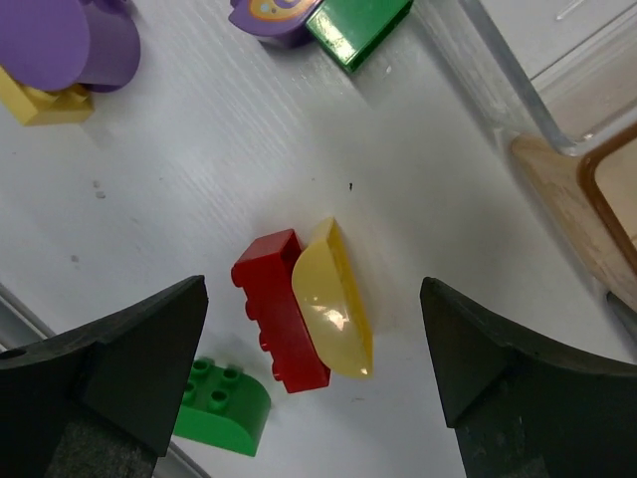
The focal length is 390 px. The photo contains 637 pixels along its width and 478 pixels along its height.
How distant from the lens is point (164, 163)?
173 mm

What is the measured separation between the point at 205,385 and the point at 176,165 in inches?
4.20

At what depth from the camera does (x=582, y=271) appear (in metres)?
0.169

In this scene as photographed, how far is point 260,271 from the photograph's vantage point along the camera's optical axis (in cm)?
15.2

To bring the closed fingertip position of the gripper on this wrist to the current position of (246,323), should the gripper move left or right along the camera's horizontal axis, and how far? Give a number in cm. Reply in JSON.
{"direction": "left", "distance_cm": 3.5}

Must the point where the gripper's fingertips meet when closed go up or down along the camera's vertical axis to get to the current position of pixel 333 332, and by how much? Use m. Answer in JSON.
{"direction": "down", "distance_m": 0.019}

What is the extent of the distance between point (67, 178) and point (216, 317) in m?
0.095

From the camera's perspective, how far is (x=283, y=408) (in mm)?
210

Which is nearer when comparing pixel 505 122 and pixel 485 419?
pixel 485 419

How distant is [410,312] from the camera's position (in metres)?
0.184

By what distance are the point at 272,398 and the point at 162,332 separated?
0.116 m

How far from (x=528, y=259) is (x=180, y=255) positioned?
0.159 m

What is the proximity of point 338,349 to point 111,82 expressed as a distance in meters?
0.139

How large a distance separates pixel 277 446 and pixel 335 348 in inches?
4.02

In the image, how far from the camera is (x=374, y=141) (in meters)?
0.161

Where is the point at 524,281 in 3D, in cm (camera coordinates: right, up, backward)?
(8.8, -2.0, -17.4)

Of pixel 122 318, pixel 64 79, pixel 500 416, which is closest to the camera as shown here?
pixel 500 416

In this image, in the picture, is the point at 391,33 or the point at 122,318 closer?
the point at 122,318

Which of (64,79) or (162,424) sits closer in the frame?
(162,424)

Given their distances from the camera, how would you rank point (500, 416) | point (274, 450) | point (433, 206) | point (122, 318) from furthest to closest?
point (274, 450), point (433, 206), point (122, 318), point (500, 416)

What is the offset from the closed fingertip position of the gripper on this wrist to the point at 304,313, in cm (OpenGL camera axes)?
(-0.3, -1.1, -0.5)

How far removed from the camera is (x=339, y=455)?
218mm

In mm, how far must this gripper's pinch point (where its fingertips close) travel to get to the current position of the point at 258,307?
25

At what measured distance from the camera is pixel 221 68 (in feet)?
0.516

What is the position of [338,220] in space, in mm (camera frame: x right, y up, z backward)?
(5, 7, -173)

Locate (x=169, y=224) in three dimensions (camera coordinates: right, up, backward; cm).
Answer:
(-7.4, 0.5, -18.2)

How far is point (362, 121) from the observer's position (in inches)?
6.24
